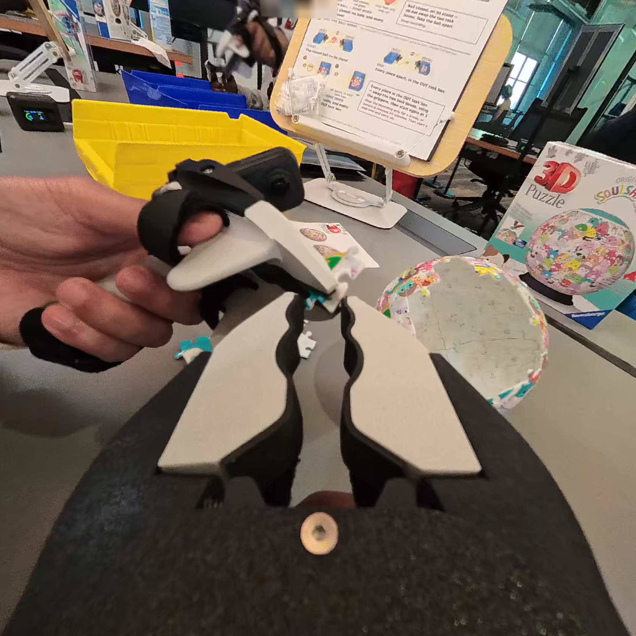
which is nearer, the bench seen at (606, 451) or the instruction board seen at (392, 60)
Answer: the bench
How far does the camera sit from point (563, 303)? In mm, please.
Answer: about 447 millimeters
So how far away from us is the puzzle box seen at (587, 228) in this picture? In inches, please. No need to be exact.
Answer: about 16 inches
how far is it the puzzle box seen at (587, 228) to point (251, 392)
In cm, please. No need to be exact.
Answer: about 52 centimeters
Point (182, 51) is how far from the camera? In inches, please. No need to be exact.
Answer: about 125 inches
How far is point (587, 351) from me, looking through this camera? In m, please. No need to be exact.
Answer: about 0.39 meters
